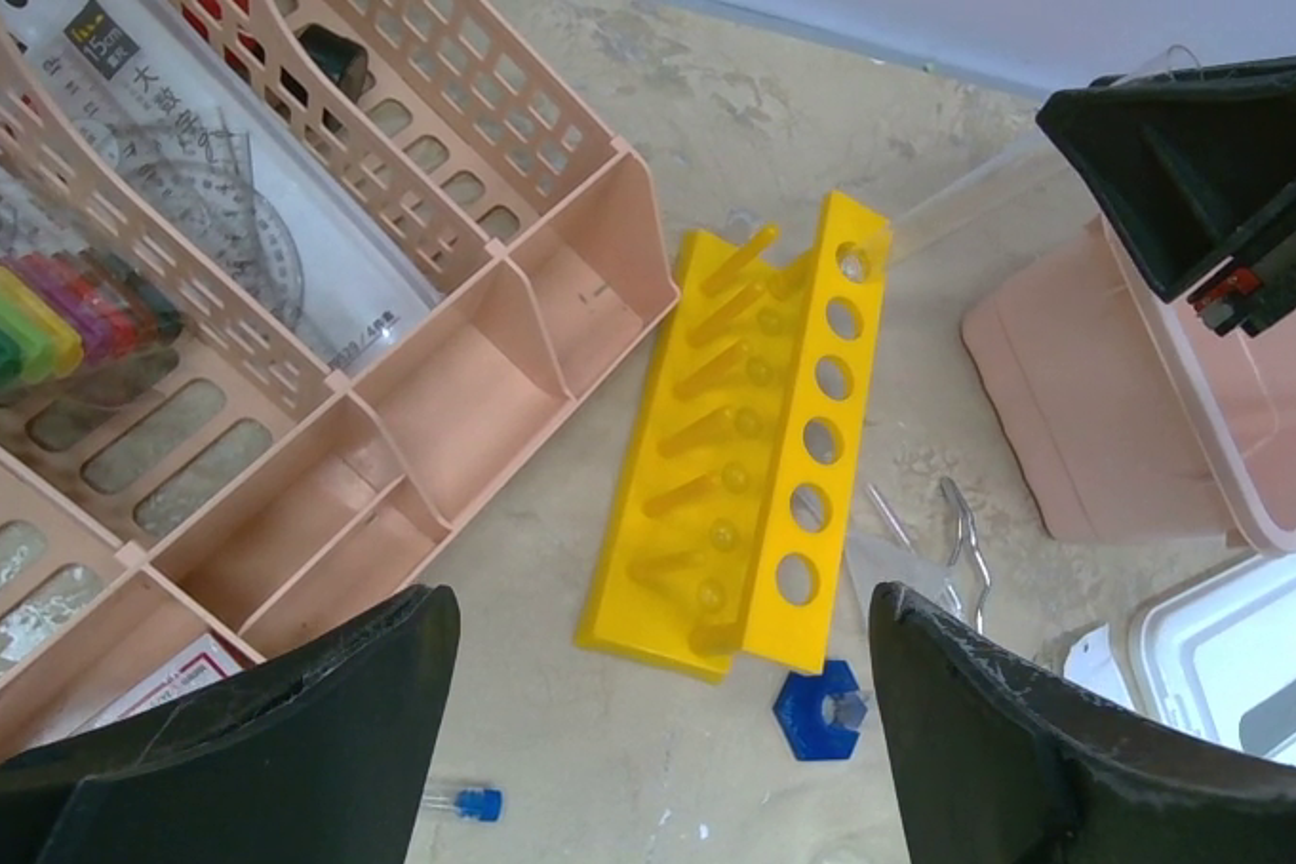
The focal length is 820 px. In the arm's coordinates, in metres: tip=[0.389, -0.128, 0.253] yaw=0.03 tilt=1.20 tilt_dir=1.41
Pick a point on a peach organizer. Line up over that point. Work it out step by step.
Peach organizer: at (223, 509)
Spot straight below the gripper: (435, 676)
Gap right in the image ≈ -0.085 m
Gap up in the image ≈ 0.046 m
Image right, in the arm's axes = (cos(yaw), sin(yaw)) = (cos(0.03), sin(0.03)) = (1.000, 0.030)
Image up, in the arm's axes = (-sin(yaw), cos(yaw)) = (-0.030, 1.000)
Move = gap right × image right + gap up × image up = -0.085 × (1.000, 0.030) + 0.046 × (-0.030, 1.000) = (-0.086, 0.043) m
New position = tip + move = (0.389, -0.128) + (-0.086, 0.043) = (0.303, -0.085) m
Distance to move = √((-0.086)² + 0.043²) = 0.096 m
Lined up to begin with (within 0.02 m)? 0.096 ≥ 0.02, so no
